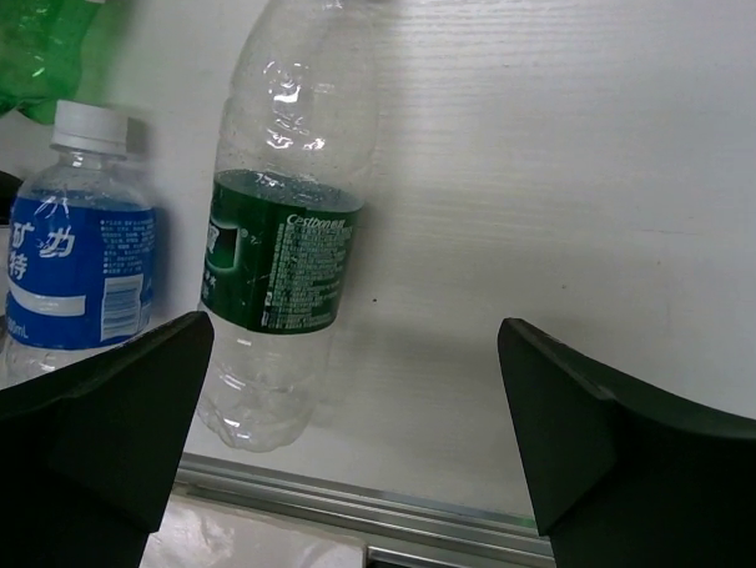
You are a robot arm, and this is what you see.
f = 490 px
[request] Counting items across the picture from one side, which side, left or right, should you count from for the blue-labelled bottle at column 81, row 275 to be counted after the green-labelled bottle at column 282, row 250?
A) left
B) right
[reply] B
[request] Which way must the camera pan, left or right, for the blue-labelled bottle at column 81, row 275 to arrive at the middle of the frame?
A) right
B) left
[reply] B
